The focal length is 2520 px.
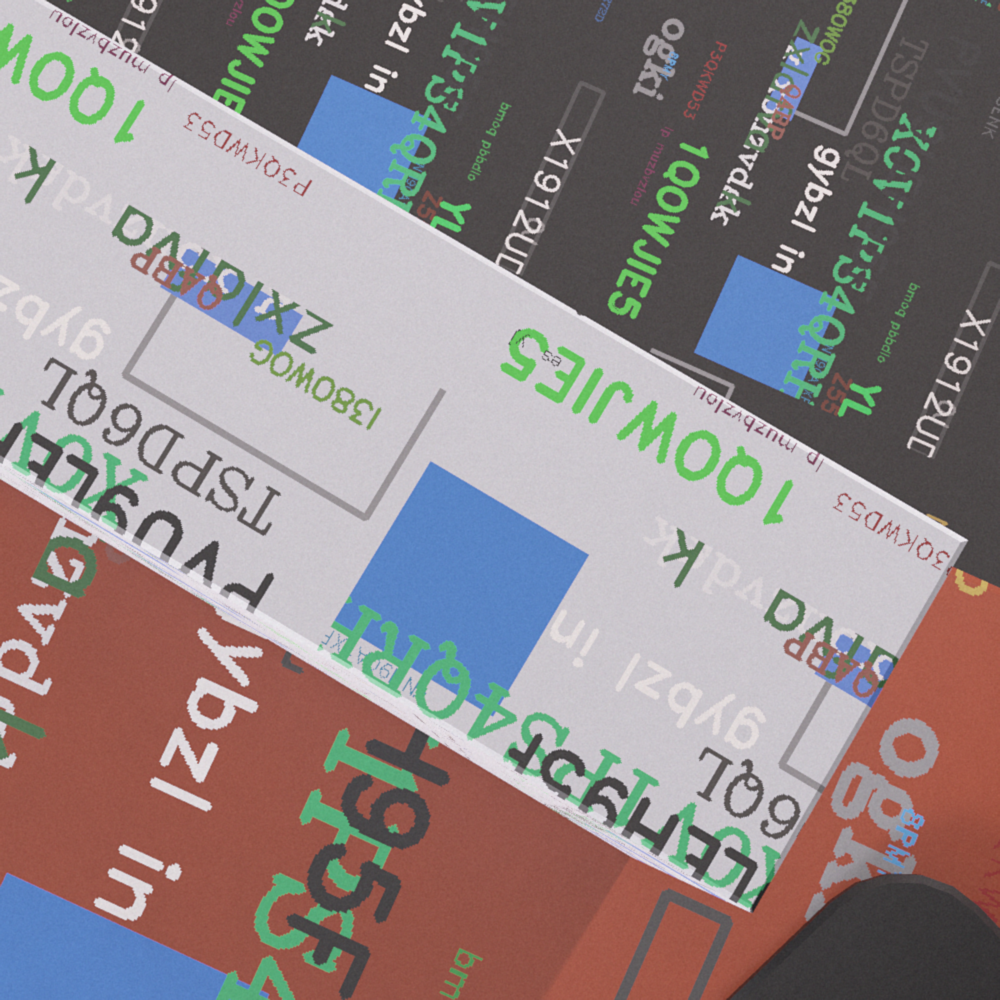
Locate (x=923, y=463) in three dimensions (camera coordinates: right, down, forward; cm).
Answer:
(22.4, -1.9, 133.6)

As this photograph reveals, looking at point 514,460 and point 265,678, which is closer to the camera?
point 514,460

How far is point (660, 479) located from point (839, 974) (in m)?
0.31

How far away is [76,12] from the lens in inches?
53.75

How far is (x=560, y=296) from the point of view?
1.35 metres

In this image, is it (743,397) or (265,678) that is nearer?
(265,678)

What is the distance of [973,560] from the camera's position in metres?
1.33

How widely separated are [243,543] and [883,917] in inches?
12.91

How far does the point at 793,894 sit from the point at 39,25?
1.171ft

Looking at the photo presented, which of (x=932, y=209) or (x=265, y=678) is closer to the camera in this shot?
(x=265, y=678)

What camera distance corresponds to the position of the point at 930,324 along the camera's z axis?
4.413 feet

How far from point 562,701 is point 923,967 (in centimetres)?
31.5

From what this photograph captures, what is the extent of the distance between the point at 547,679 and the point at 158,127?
0.09m

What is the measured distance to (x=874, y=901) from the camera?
61.5 cm

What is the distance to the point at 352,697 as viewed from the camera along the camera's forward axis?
2.070ft

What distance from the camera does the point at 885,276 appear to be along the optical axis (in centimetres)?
134.8

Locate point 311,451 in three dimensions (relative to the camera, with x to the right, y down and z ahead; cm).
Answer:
(-2.5, -0.6, 32.9)

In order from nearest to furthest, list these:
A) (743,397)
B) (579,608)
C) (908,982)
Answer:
(579,608), (908,982), (743,397)

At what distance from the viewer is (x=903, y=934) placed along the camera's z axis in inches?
24.18

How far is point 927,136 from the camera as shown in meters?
1.36

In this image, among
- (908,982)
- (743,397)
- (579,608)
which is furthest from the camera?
(743,397)

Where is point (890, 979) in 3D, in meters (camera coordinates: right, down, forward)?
(0.095, 0.116, 0.613)

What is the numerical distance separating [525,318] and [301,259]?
0.100 ft
